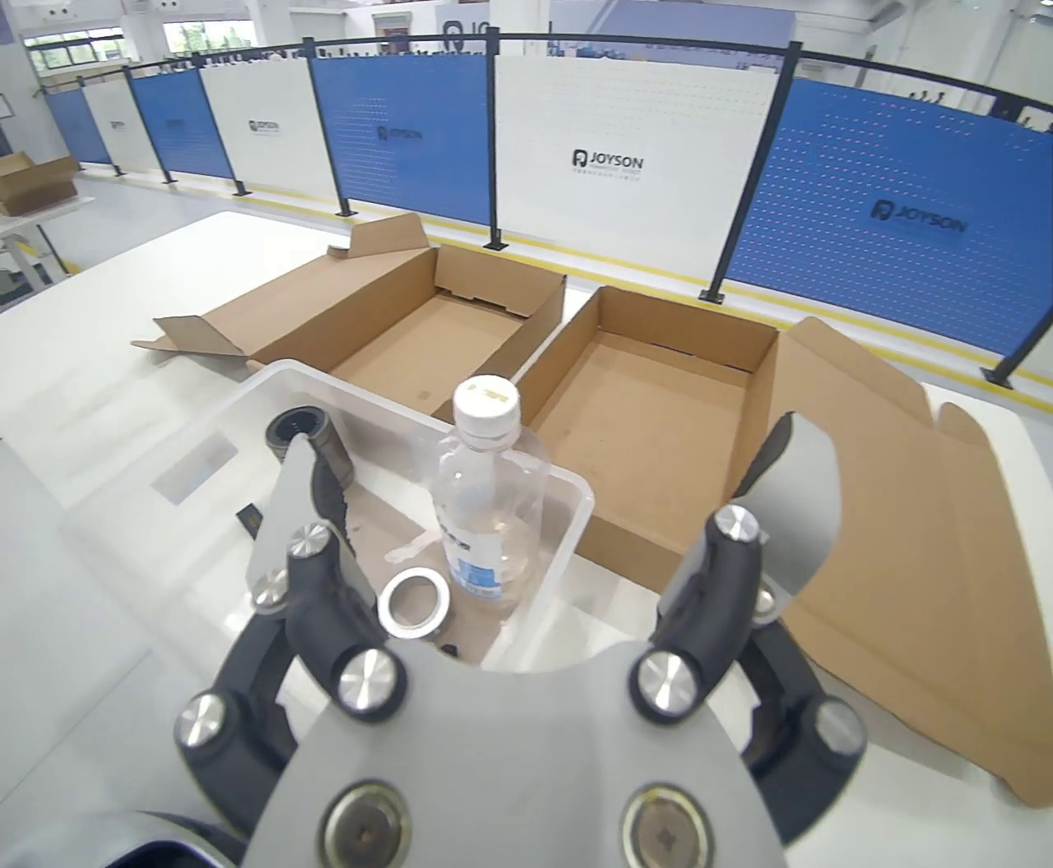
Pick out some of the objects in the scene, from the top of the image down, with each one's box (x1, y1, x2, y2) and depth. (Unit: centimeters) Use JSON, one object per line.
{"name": "blue partition panel", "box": [311, 55, 489, 224], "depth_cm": 242.1}
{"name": "white partition panel", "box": [496, 55, 777, 279], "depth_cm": 186.3}
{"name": "white partition panel", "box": [202, 58, 337, 205], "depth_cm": 300.7}
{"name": "blue partition panel", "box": [132, 69, 234, 178], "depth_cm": 347.0}
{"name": "open cardboard box", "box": [132, 214, 565, 422], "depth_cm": 54.4}
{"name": "open cardboard box", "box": [519, 287, 1053, 806], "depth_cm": 26.4}
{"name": "clear plastic bin", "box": [65, 361, 594, 683], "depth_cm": 29.0}
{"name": "clear plastic bottle", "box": [431, 375, 550, 611], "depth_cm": 19.3}
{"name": "black metal cylinder", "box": [266, 405, 354, 489], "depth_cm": 33.6}
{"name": "silver metal ring", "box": [378, 567, 451, 639], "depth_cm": 26.8}

